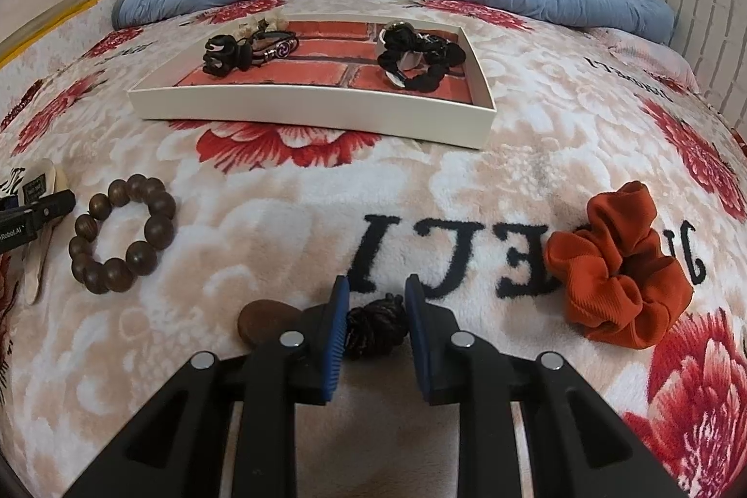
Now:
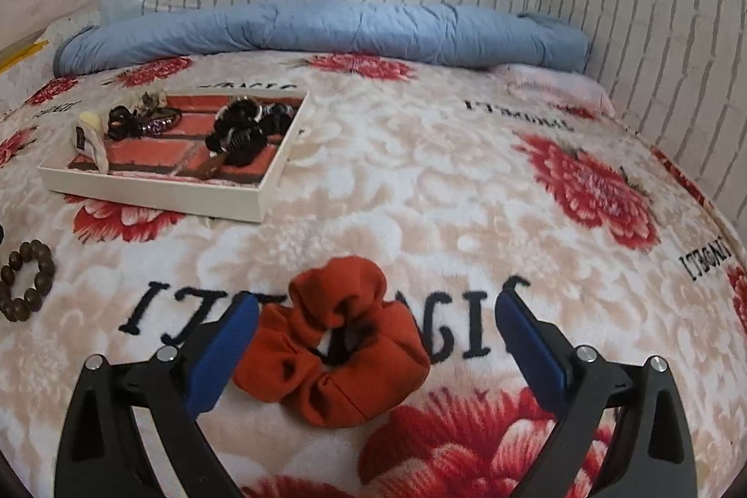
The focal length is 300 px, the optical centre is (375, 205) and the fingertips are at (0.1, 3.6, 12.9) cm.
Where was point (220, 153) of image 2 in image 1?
[397, 75]
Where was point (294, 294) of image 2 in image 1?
[601, 219]
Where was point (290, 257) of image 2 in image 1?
[529, 187]
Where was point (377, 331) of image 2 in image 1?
[656, 255]
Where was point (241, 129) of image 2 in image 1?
[415, 52]
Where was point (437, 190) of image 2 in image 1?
[612, 137]
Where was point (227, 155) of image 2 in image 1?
[404, 79]
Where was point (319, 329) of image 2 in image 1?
[622, 253]
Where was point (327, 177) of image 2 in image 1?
[522, 111]
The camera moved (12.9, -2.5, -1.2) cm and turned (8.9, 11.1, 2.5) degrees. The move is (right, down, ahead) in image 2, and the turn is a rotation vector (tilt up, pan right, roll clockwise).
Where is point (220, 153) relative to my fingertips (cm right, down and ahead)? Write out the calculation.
Same point in image 1: (397, 75)
Lens distortion: too large to triangulate
Depth: about 27.9 cm
Right of the camera: about -16.2 cm
Down from the camera: about -5.4 cm
From the fingertips = (right, down, depth) - fingertips = (-16.2, -5.4, 27.9) - (0.1, 3.6, 12.9) = (-16.3, -9.0, 15.0) cm
Between the fingers? no
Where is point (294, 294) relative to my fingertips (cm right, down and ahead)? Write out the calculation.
Same point in image 1: (601, 219)
Lens distortion: too large to triangulate
Depth: about 14.4 cm
Right of the camera: about -4.1 cm
Down from the camera: about 4.6 cm
From the fingertips = (right, down, depth) - fingertips = (-4.1, 4.6, 14.4) - (0.1, 3.6, 12.9) = (-4.2, 1.0, 1.5) cm
Between the fingers? maybe
